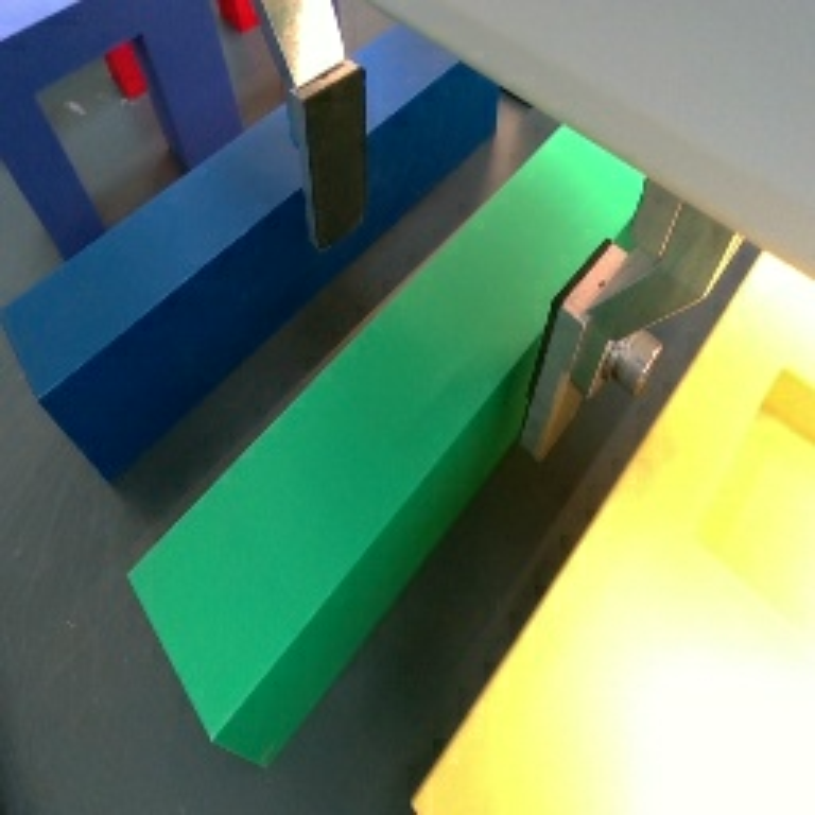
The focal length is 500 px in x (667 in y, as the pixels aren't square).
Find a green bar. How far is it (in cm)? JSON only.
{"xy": [272, 581], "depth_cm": 11.0}
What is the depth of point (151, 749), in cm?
13.1
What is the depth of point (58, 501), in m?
0.166
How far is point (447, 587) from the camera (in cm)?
14.4
